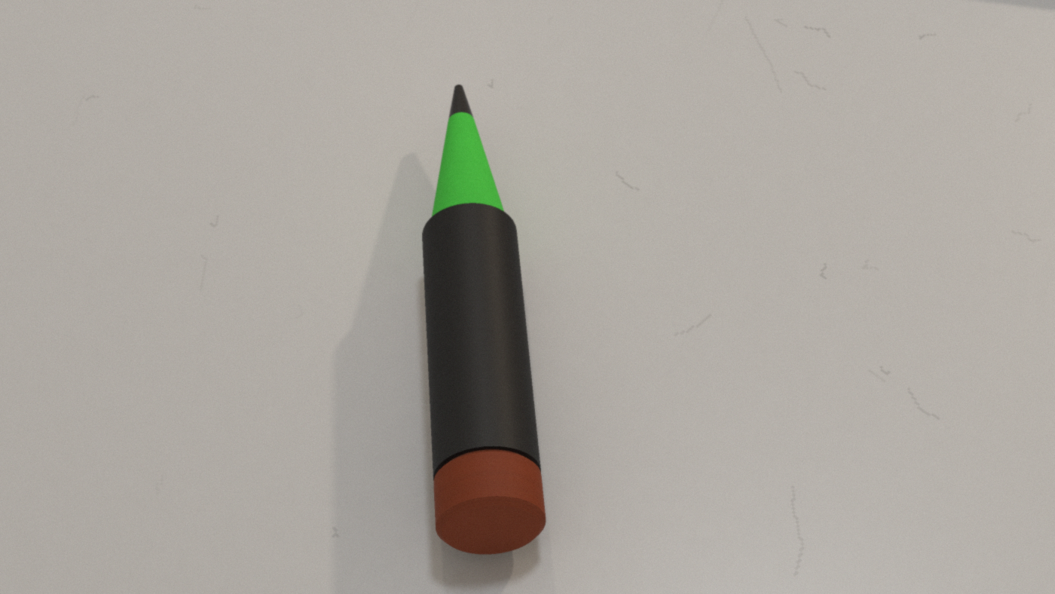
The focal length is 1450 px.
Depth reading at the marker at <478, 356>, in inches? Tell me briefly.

I'd estimate 9.4 inches.

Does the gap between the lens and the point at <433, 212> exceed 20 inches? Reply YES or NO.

NO

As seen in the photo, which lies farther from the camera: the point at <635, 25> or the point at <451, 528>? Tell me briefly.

The point at <635, 25> sits farther back.

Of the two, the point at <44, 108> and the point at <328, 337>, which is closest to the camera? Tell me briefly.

It looks like the point at <328, 337> is nearer.

